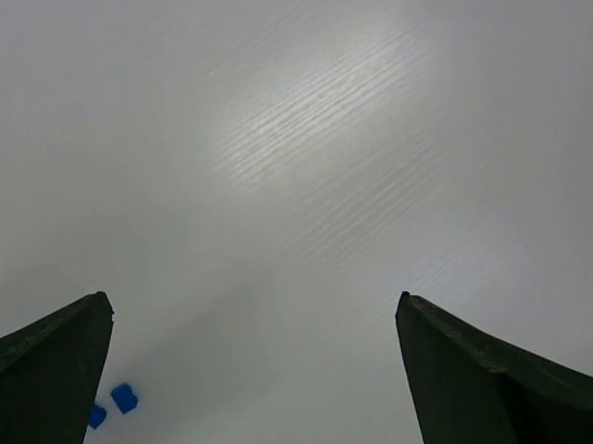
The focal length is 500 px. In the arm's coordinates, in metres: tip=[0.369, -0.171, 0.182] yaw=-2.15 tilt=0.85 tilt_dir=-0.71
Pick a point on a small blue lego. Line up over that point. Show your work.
Small blue lego: at (124, 396)
Where the gripper would land: (223, 264)
Offset right in the picture ≈ -0.064 m
Offset up in the picture ≈ -0.081 m
Picture right, in the arm's axes = (cos(yaw), sin(yaw)) = (cos(-2.15), sin(-2.15)) = (-0.547, -0.837)
Picture up, in the arm's axes = (-sin(yaw), cos(yaw)) = (0.837, -0.547)
Move = offset right * picture right + offset up * picture up = -0.064 * (-0.547, -0.837) + (-0.081) * (0.837, -0.547) = (-0.033, 0.098) m
Target = tip + move = (0.369, -0.171) + (-0.033, 0.098) = (0.336, -0.073) m
Distance to move = sqrt((-0.033)^2 + 0.098^2) = 0.103 m
Lined up before the move (within 0.02 m)? 0.103 >= 0.02, so no
